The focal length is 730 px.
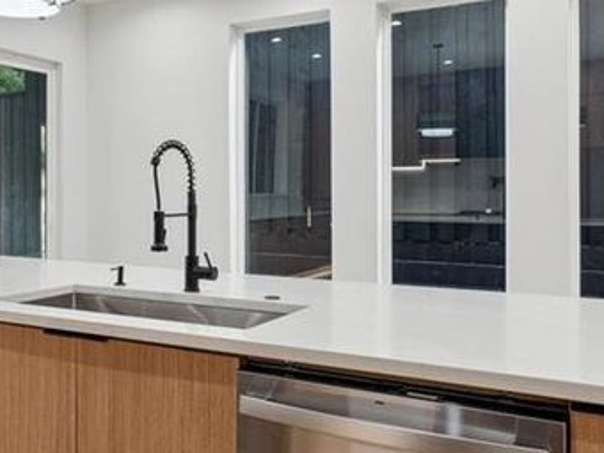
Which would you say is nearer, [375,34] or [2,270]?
[2,270]

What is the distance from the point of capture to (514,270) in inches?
200

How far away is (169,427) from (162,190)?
4.61m

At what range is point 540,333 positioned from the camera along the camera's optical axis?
1785mm

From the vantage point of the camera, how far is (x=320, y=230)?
18.6 ft

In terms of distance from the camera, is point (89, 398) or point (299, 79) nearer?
point (89, 398)

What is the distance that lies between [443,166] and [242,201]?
1.59 meters

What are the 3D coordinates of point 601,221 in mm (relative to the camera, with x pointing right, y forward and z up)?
(1793, 5046, 49)

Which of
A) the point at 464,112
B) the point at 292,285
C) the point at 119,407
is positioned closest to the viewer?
the point at 119,407

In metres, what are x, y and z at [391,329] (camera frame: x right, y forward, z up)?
(0.19, 1.75, -0.23)

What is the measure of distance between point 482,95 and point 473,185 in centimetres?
61

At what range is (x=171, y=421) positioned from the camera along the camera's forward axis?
166cm

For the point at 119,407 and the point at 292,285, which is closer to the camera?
the point at 119,407

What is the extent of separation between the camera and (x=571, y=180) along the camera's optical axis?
495 cm

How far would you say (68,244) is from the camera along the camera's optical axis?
6.23 m

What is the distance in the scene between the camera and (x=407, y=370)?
1.45 m

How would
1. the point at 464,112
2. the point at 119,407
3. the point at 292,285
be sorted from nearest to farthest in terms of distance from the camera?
1. the point at 119,407
2. the point at 292,285
3. the point at 464,112

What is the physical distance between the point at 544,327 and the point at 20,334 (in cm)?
127

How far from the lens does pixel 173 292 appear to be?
227cm

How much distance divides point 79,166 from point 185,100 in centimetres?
120

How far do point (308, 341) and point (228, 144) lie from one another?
175 inches

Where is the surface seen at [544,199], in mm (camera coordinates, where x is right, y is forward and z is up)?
(1452, 4983, 181)

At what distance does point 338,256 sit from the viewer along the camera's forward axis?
551 centimetres
